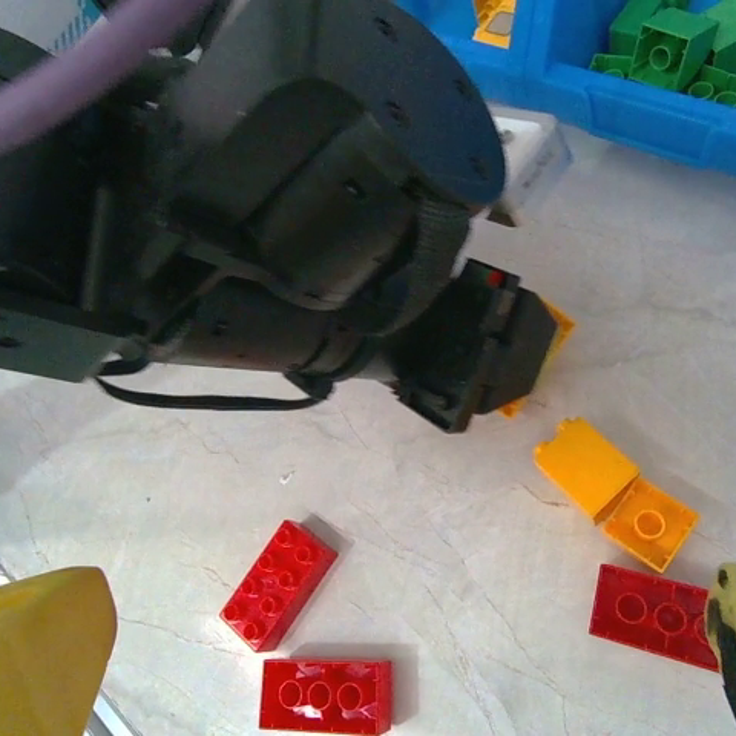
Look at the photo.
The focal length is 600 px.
(1) If this photo were printed as a transparency, would the red brick @ (655, 617) appear on the right or left when viewed face-down? Format: JSON
Solution: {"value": "left"}
(2) Were the orange brick @ (614, 491) dragged directly away from the gripper, would it drift right or left in this view? Format: JSON
Solution: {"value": "right"}
(3) Would the orange brick @ (614, 491) appear on the right or left if this photo were shown mirrored? Format: JSON
Solution: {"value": "left"}
